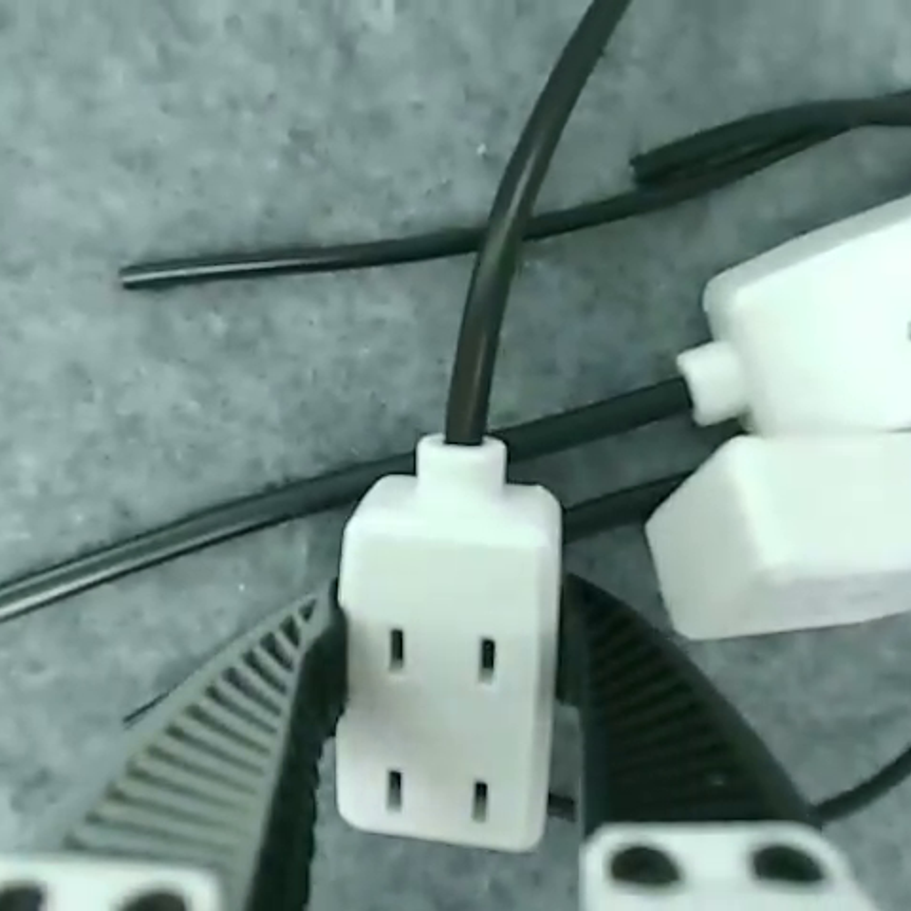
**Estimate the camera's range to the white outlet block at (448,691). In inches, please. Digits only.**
4

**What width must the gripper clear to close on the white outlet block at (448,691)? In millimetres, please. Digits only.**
27

